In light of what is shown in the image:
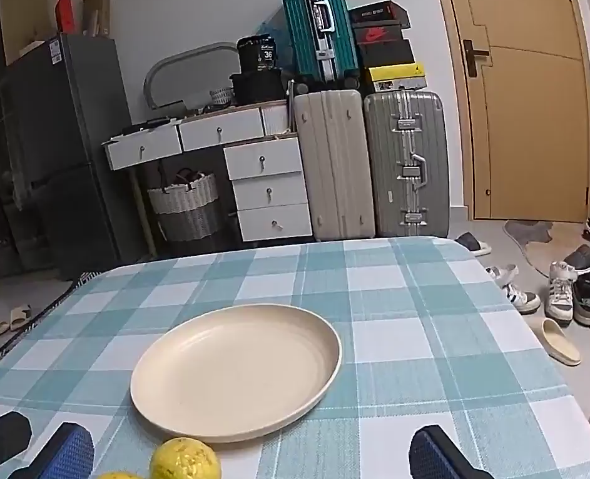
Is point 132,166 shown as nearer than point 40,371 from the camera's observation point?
No

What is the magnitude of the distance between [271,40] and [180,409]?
1.77 meters

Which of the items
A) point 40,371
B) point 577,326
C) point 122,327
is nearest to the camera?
point 40,371

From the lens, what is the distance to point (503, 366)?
31.2cm

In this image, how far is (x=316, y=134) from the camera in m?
1.70

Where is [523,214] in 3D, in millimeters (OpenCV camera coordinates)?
(1481, -237, 2190)

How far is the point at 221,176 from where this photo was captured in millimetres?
2057

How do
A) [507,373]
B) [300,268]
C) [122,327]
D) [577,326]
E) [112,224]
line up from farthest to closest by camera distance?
[112,224] → [577,326] → [300,268] → [122,327] → [507,373]

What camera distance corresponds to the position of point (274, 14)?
78.53 inches

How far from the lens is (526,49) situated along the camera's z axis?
1854 mm

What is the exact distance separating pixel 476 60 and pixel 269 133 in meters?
1.35

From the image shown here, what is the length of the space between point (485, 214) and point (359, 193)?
1016 millimetres

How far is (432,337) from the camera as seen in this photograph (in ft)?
1.22

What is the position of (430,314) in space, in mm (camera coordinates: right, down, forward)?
(155, 80, 414)

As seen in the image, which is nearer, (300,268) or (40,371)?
(40,371)

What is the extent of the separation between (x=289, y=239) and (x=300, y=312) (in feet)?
5.00

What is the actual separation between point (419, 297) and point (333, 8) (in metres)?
1.59

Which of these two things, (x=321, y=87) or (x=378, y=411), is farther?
(x=321, y=87)

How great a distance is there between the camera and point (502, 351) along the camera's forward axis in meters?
0.33

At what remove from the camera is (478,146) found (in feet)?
6.92

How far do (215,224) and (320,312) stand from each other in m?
1.60

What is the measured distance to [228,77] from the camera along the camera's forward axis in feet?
6.80

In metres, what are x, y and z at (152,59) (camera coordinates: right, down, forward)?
(-0.844, -1.196, 2.141)
